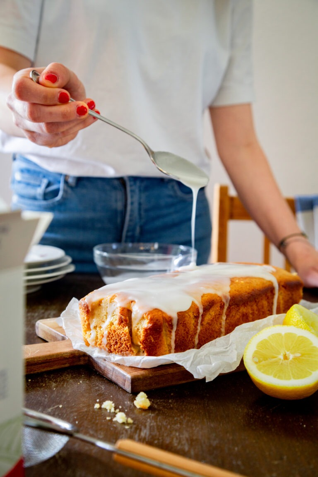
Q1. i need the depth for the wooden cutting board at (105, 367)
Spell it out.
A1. Twenty-seven inches.

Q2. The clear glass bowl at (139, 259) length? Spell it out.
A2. Six inches.

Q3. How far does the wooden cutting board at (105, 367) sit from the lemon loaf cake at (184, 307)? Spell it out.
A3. Four inches.

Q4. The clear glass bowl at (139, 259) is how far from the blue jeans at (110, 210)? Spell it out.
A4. Five inches.

